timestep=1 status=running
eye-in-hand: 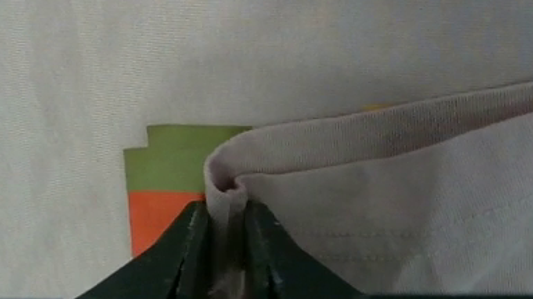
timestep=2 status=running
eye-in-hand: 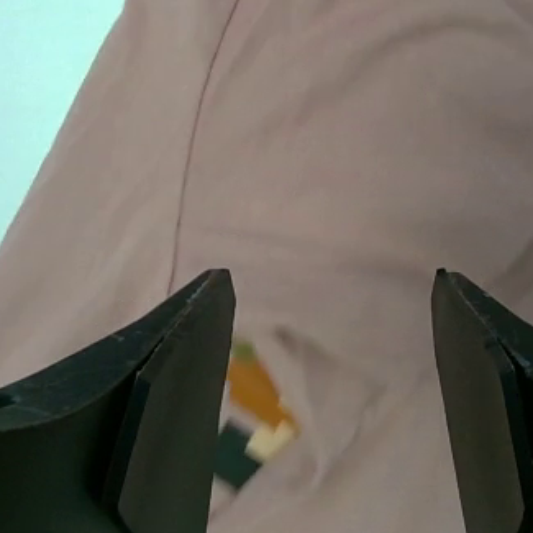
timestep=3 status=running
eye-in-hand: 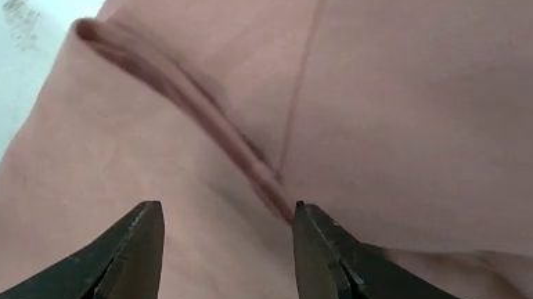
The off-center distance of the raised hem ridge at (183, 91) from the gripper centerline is 1.5 centimetres left.
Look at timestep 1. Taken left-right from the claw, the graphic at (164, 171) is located 1.7 centimetres left.
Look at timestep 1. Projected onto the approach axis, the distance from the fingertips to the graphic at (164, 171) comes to 1.0 centimetres.
